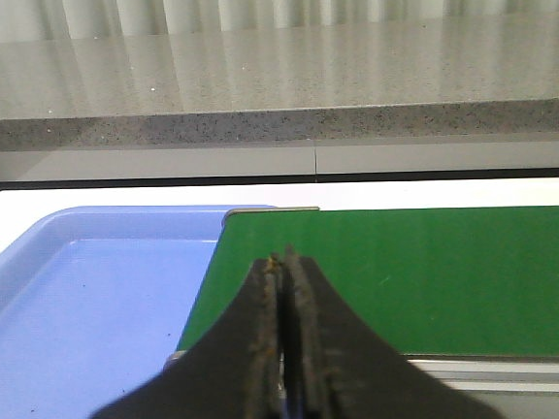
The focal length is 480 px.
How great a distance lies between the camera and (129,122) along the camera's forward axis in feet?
1.814

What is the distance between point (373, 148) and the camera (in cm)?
55.0

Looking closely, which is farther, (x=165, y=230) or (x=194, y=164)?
(x=194, y=164)

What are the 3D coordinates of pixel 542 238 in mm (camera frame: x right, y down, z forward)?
(174, 19, 321)

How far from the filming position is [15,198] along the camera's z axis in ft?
1.931

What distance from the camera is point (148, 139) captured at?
56.3cm

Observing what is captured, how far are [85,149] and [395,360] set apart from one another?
0.572m

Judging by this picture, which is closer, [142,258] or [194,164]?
[142,258]

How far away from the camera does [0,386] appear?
1.106 feet

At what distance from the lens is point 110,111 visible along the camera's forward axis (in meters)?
0.568

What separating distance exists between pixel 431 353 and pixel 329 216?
0.141 meters

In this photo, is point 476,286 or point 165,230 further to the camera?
point 165,230

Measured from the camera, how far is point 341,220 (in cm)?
36.0

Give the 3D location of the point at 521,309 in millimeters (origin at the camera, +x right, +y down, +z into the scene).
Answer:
(132, 55, 267)

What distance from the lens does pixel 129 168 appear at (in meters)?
0.588

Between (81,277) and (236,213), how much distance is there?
0.164 m

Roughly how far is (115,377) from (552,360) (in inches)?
10.46

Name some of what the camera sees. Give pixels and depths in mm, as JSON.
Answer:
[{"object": "pale blue plastic tray", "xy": [77, 308], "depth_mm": 400}]
